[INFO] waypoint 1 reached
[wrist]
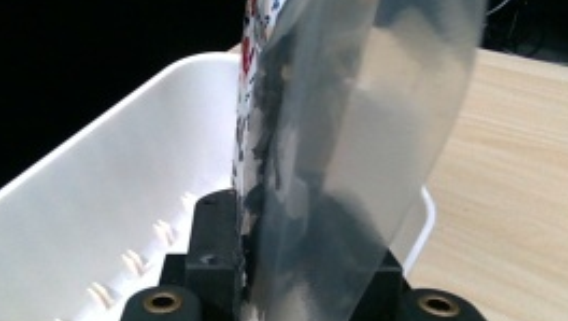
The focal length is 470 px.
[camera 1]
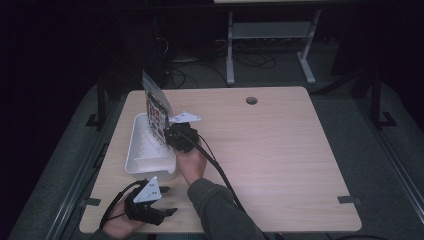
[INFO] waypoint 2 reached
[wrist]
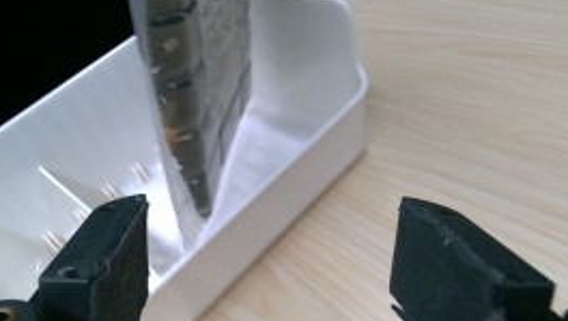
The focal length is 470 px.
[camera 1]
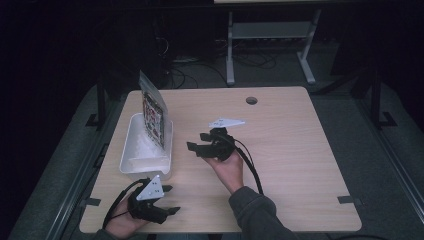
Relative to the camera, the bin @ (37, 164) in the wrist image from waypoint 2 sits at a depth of 28 cm.
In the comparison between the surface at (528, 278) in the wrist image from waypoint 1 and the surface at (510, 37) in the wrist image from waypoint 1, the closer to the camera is the surface at (528, 278) in the wrist image from waypoint 1.
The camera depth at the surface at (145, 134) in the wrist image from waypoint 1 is 26 cm.
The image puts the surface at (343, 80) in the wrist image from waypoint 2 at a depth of 30 cm.
